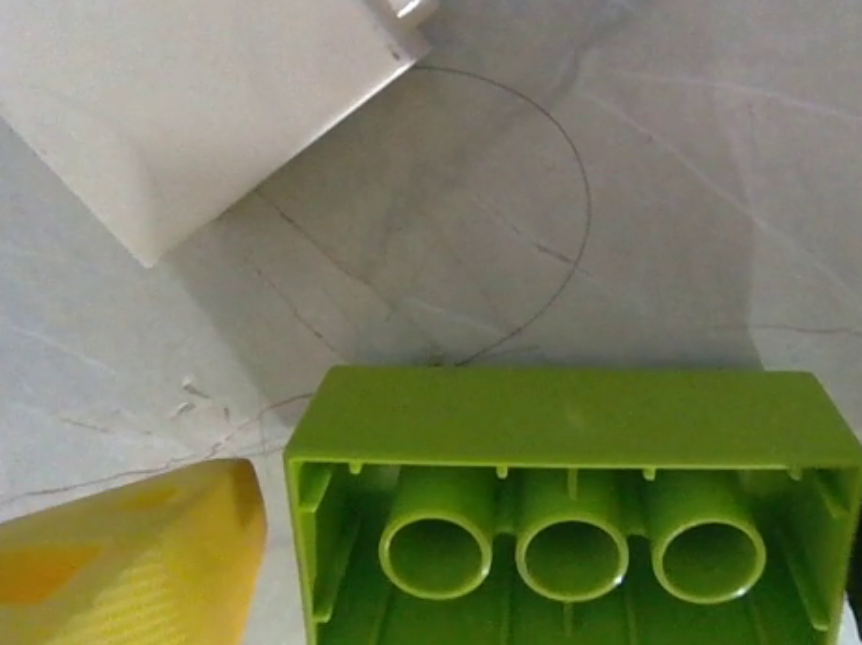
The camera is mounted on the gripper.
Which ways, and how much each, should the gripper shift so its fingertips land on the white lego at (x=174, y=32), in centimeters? 3.8 to the left, then 5.7 up, then 0.5 forward
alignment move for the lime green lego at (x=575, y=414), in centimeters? 0.3 to the right, then 1.3 up
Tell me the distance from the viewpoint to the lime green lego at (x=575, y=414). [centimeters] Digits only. 8.7
